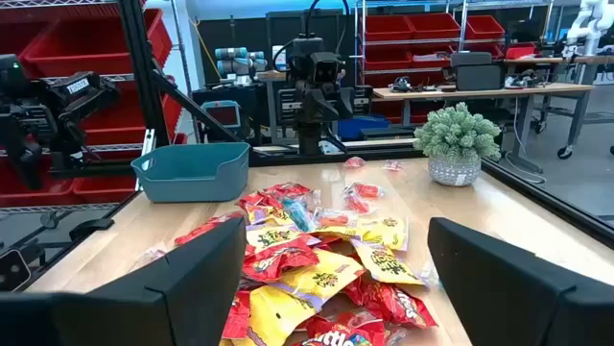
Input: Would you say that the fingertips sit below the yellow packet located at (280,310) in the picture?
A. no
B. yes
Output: A
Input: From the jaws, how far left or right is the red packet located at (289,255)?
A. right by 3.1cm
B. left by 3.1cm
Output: B
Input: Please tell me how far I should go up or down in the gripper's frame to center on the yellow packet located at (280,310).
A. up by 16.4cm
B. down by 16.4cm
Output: B
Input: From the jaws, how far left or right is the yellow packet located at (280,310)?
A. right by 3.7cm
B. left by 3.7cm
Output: B
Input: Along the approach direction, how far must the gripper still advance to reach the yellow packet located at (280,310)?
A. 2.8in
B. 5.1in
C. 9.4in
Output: B
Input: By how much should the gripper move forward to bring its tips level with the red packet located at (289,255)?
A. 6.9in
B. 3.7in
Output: A
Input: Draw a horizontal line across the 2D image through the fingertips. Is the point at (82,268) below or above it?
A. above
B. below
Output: B
